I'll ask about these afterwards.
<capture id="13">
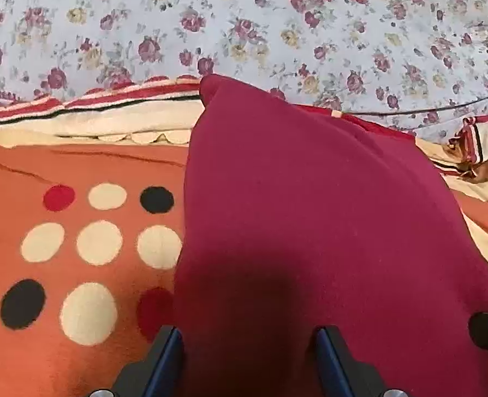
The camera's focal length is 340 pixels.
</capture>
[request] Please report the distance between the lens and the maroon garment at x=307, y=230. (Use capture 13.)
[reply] 144 mm
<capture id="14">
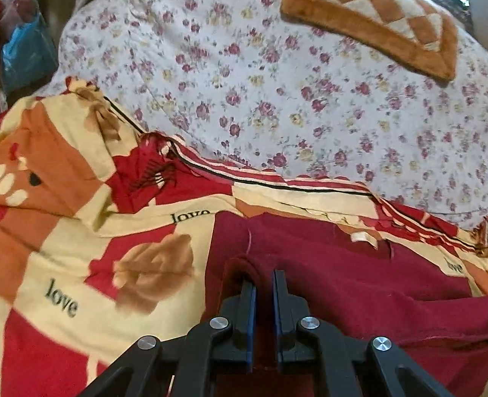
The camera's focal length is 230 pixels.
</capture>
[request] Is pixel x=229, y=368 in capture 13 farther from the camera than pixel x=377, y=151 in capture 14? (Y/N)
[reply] N
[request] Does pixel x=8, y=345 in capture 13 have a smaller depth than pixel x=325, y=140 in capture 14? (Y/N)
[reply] Y
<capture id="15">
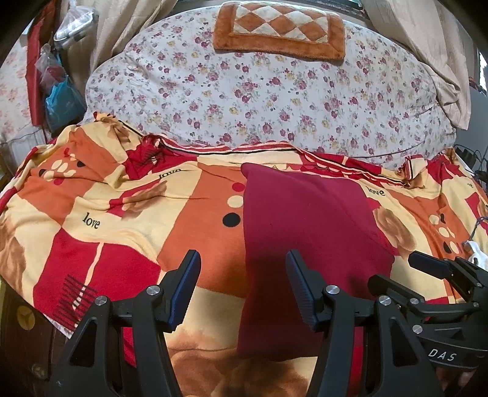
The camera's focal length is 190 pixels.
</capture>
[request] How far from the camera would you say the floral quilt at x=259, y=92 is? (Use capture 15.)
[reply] 444 mm
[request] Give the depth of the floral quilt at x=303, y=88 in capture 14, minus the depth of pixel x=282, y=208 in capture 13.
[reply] 226 mm
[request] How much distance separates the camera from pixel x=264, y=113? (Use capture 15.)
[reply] 459 mm
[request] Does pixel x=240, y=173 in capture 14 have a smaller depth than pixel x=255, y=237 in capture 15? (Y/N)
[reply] N
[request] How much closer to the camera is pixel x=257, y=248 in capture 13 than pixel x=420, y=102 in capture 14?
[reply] 210 mm
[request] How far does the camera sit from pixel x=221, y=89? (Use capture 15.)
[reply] 462 mm
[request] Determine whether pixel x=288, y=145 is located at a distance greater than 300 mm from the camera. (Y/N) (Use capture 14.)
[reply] Y
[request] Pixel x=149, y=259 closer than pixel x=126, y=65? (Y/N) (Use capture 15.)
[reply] Y
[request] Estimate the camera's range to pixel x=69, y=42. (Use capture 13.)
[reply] 318 mm
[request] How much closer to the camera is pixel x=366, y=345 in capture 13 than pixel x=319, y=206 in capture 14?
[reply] 266 mm
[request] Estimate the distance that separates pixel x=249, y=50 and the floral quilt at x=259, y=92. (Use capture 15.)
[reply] 145 mm
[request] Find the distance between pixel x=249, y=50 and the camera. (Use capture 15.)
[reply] 401 mm
